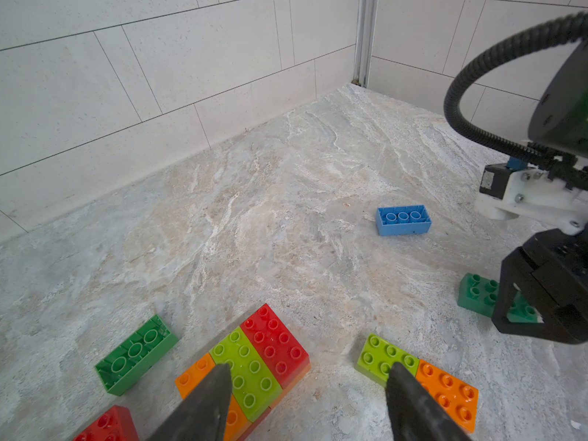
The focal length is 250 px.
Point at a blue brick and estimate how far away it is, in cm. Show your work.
Location: (404, 221)
Edges: (402, 205), (404, 234)
Span in pixels = sqrt((404 - 402)^2 + (234 - 205)^2) = 29 px
Real span ≈ 3.9 cm
Distance from the camera = focal length * real span / span in pixels = 250 * 3.9 / 29 = 33.6 cm
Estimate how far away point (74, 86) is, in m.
0.356
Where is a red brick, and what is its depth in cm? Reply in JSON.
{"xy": [107, 423], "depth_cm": 18.5}
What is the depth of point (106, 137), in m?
0.408
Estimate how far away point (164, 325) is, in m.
0.248
